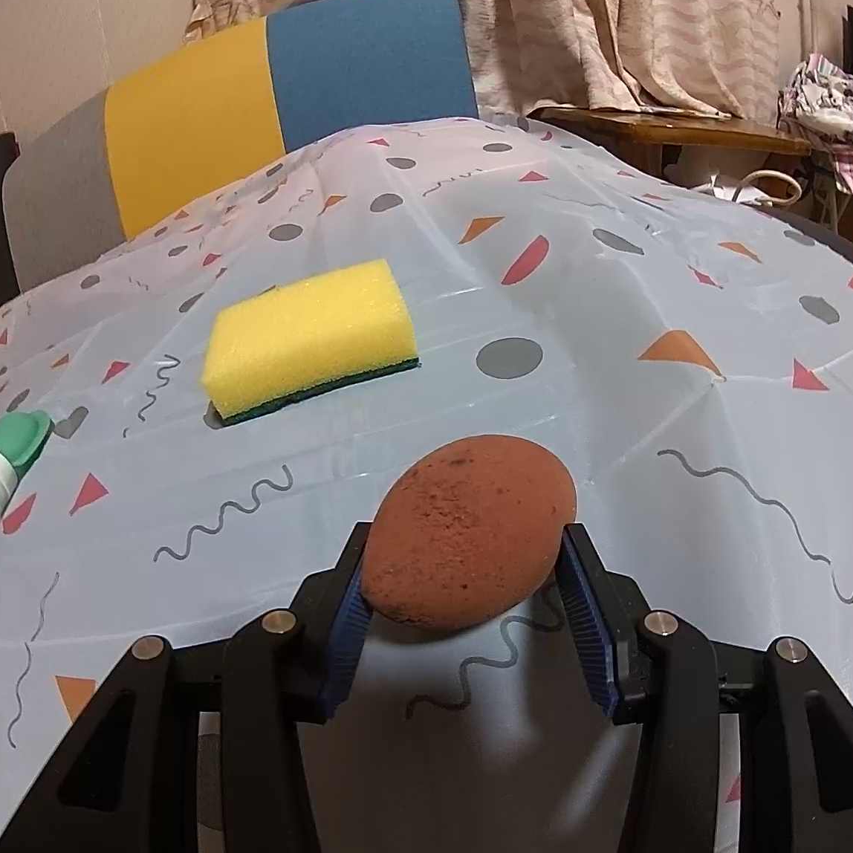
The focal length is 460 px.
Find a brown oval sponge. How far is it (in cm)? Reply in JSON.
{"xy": [472, 528], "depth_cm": 10.3}
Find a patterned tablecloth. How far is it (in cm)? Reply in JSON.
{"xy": [695, 357], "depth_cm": 16.1}
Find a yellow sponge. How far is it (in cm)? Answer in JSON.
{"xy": [312, 339], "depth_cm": 19.3}
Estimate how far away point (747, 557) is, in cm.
10.8
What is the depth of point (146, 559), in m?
0.14
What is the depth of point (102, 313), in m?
0.39
